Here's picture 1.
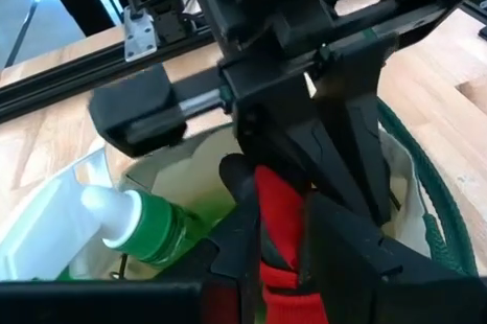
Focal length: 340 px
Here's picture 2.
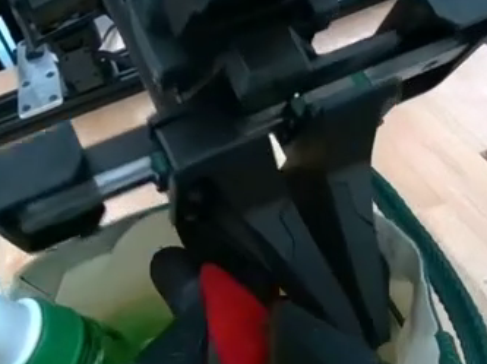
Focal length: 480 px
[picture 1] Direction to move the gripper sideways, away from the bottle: right.
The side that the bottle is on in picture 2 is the left.
